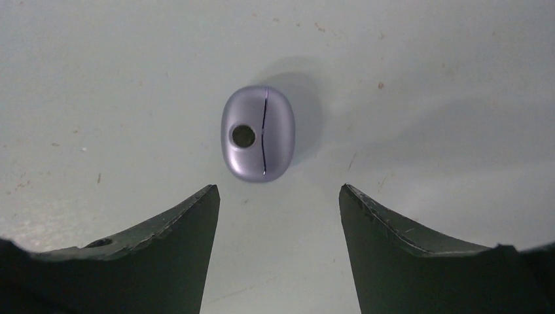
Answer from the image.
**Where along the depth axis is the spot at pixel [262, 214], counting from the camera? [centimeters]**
21

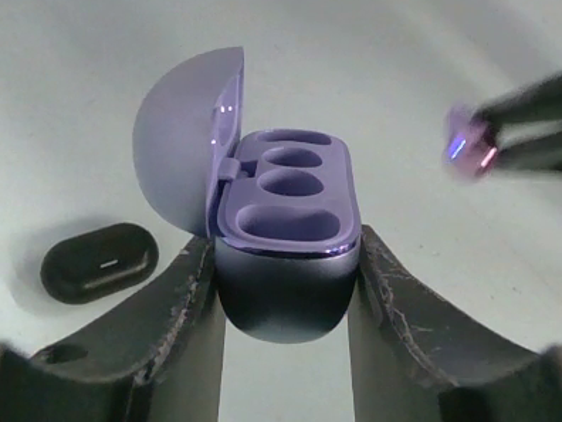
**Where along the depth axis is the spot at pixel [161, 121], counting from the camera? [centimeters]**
11

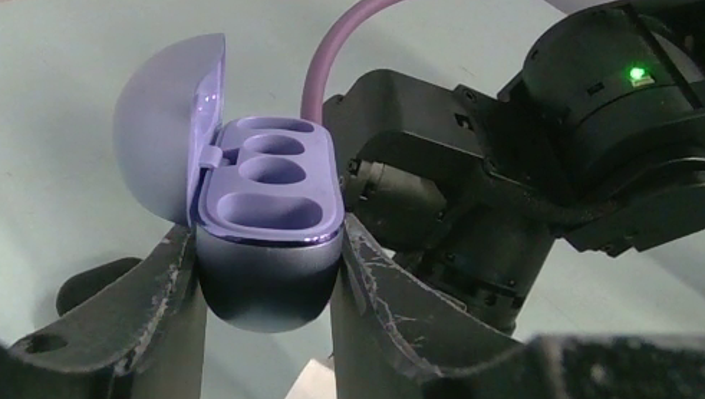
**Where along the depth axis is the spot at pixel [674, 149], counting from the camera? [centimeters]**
22

